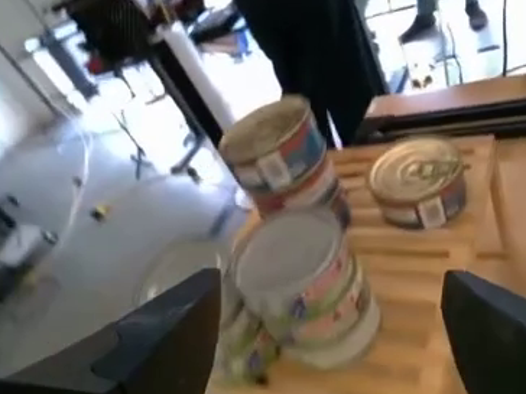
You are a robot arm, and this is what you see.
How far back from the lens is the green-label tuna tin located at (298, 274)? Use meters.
The depth is 0.303 meters.
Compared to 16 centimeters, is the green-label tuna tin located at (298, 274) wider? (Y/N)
N
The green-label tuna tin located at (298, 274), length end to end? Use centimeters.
I make the green-label tuna tin located at (298, 274) about 11.9 centimeters.
